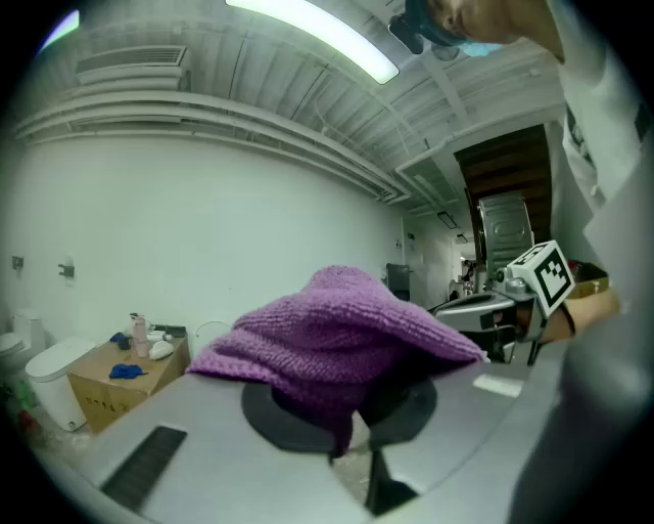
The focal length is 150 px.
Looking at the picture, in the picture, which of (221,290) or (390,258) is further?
(390,258)

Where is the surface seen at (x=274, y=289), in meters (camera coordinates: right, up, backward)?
(-0.515, -0.274, -1.446)

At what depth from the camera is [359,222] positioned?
2.140 metres

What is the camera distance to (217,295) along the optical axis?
1.160m

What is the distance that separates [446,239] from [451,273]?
1.252 m

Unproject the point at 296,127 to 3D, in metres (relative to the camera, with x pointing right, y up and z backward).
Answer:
(-0.279, 1.228, -1.142)

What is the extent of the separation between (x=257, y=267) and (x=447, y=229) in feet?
15.342

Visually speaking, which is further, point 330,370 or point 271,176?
point 271,176

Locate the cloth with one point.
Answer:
(337, 329)

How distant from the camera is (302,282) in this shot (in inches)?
63.51

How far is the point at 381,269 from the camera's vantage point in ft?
7.608

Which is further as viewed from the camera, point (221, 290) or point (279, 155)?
point (279, 155)

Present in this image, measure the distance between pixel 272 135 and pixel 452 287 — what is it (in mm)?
5702

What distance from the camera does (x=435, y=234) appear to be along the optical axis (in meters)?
3.812

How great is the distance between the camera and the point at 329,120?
1371 millimetres

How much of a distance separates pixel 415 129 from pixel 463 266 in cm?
457.3

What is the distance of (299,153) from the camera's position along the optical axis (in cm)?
155.1

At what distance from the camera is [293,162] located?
1.642 m
